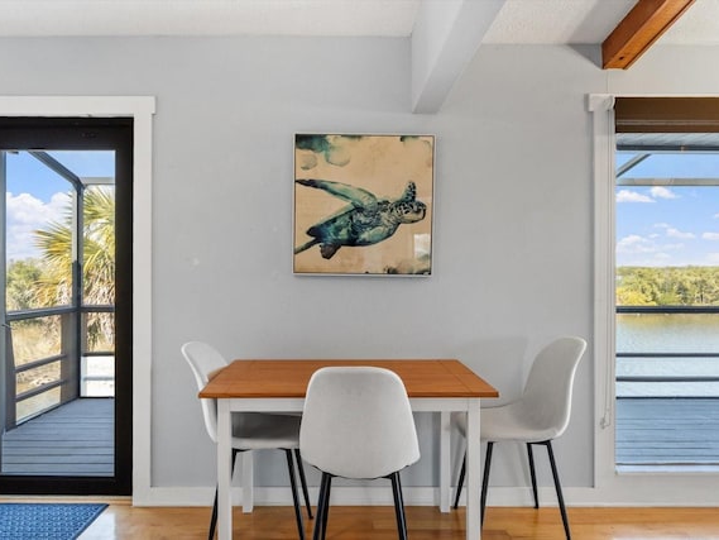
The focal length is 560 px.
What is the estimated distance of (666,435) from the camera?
9.99 feet

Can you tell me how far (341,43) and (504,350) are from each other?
1816 mm

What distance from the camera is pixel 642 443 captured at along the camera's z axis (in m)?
3.04

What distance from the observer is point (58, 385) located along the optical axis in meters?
3.08

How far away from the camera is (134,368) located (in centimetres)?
291

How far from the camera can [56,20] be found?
2785 mm

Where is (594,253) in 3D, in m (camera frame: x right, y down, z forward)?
(1.23, -0.09, 2.91)

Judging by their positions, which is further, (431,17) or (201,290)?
(201,290)

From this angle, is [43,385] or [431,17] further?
[43,385]

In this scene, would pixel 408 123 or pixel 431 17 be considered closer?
pixel 431 17

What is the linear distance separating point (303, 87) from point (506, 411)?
194 cm

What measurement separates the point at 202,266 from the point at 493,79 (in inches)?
71.0

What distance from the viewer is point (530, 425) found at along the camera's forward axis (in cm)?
261

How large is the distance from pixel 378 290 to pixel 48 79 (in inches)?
79.6

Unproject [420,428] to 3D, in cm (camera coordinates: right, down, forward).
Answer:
(31, 82, 290)

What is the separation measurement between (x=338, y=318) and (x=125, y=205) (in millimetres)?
1274

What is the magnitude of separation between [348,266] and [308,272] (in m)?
0.20

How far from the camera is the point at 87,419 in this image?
3.07m

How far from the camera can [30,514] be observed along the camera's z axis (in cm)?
277

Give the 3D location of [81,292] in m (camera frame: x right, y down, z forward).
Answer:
(-1.50, 0.12, 3.07)

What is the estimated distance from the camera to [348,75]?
2.94m
